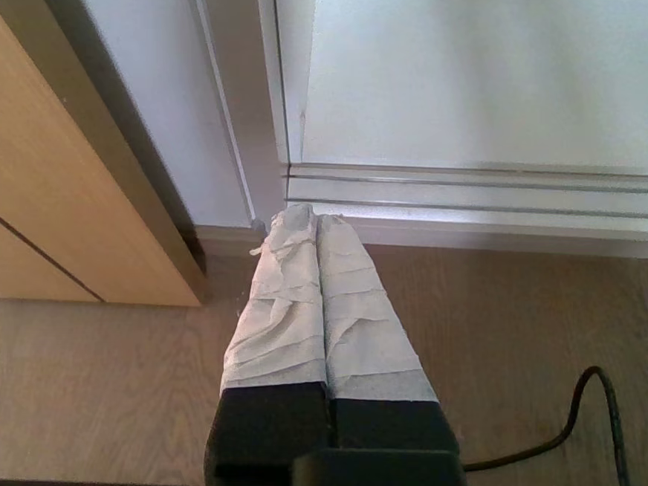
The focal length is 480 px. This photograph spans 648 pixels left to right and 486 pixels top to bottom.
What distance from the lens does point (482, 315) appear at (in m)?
0.735

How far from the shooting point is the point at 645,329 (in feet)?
2.428

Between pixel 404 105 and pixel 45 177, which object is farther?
pixel 404 105

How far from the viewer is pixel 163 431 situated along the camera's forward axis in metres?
0.635

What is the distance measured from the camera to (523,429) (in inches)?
26.26

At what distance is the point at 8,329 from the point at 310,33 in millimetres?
673

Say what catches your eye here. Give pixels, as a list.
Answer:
- black cable (574, 408)

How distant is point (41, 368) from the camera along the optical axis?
2.168ft

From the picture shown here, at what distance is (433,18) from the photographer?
2.861ft

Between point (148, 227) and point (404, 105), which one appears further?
point (404, 105)

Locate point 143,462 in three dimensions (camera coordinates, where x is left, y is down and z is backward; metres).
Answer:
(0.243, 0.296, -0.617)

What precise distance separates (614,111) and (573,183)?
16.0 centimetres

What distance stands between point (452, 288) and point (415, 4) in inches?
20.23

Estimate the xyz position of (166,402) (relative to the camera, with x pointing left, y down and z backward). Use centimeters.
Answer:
(22.2, 22.4, -65.1)

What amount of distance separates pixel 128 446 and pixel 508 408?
51.7 centimetres

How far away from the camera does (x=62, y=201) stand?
1.365 feet

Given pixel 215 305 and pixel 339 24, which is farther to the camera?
pixel 339 24

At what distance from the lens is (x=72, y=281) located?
0.613 metres
